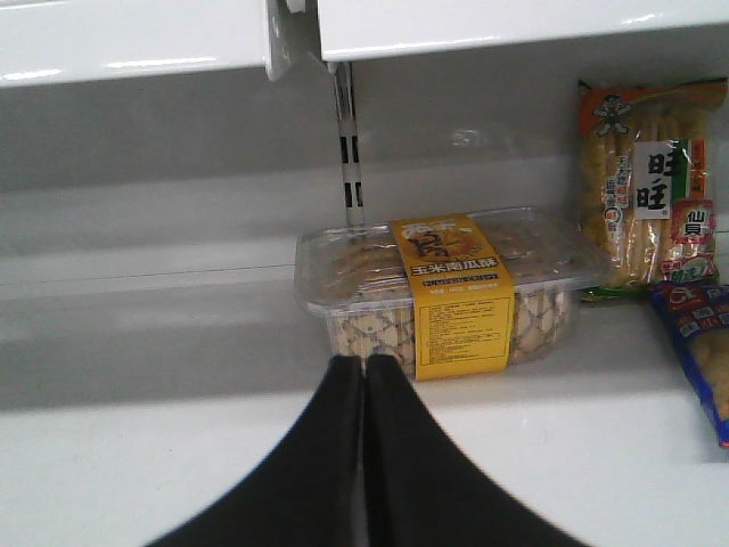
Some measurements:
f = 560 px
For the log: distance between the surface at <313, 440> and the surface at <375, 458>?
1.2 cm.
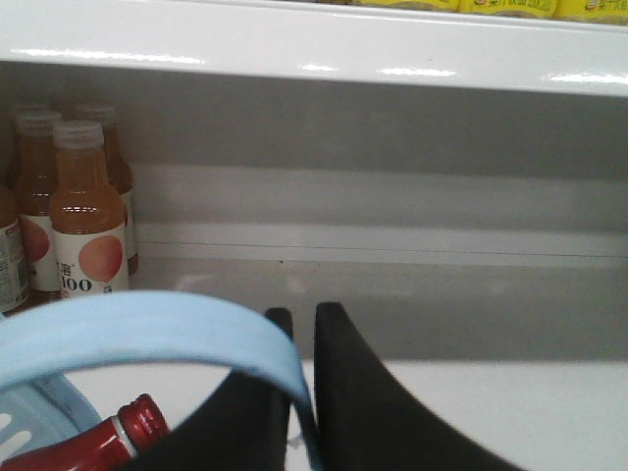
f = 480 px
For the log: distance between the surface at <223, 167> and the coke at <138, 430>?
38.0 cm.
